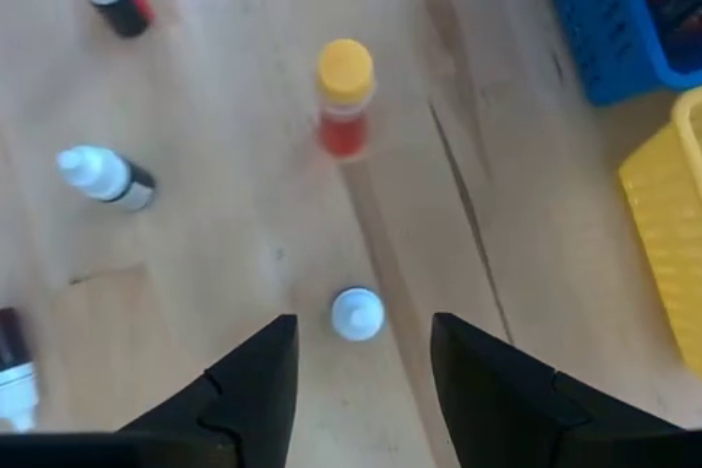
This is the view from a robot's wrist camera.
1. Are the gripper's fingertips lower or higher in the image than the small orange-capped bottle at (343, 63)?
lower
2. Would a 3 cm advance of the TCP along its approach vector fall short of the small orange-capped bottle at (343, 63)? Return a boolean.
true
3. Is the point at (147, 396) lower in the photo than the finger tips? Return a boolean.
true
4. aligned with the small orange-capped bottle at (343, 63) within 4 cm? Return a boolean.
false
